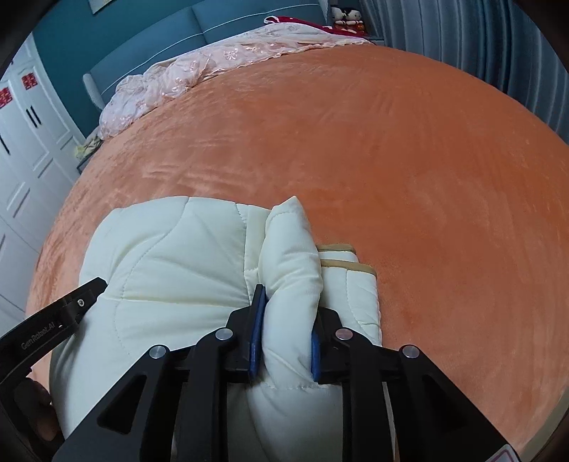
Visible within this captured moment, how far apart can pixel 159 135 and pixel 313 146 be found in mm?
510

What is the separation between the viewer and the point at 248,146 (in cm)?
32.0

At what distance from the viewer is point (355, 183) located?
0.22m

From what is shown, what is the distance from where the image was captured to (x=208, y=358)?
65 millimetres

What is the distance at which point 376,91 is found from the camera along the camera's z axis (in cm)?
35.7

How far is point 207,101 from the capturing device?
57.6 centimetres

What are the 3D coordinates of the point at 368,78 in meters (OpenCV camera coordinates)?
(0.212, -0.407, 0.420)

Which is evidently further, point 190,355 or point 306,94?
point 306,94

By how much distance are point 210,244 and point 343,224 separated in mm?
115

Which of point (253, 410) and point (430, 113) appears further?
point (430, 113)

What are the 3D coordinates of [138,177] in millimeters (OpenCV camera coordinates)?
(-319, -133, 393)

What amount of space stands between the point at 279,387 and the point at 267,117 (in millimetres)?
411

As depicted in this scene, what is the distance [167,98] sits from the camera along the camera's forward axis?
85.8 cm

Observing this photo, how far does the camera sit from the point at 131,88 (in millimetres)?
844

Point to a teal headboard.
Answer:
(228, 21)

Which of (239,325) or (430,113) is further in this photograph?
(430,113)

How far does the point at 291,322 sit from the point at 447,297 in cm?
12.8

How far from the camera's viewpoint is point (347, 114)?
314 millimetres
